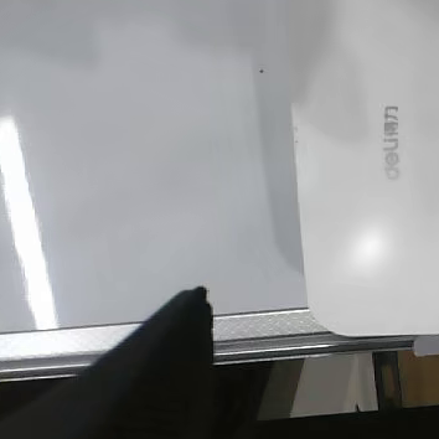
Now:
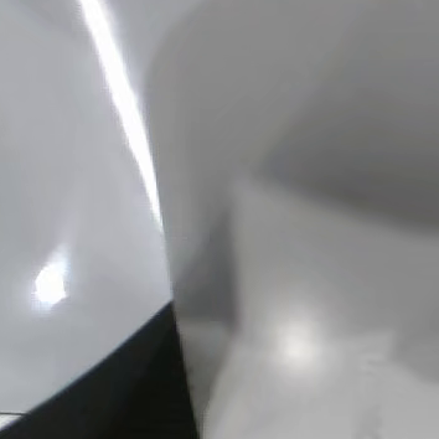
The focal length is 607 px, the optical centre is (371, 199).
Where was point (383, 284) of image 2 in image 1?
out of view
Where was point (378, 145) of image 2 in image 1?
out of view
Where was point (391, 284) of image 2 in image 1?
out of view
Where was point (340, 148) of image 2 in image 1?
out of view
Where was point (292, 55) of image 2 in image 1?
out of view
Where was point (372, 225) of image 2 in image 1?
out of view
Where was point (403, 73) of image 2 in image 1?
out of view
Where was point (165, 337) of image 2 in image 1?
on the gripper
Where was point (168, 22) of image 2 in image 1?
out of view
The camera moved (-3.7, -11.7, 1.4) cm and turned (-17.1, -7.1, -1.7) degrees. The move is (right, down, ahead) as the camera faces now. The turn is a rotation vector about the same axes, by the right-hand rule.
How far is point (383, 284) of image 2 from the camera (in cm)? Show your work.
Same point in image 1: out of view, so can't triangulate
Depth ≈ 9.4 cm
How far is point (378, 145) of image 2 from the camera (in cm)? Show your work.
Same point in image 1: out of view, so can't triangulate
Depth ≈ 8.7 cm
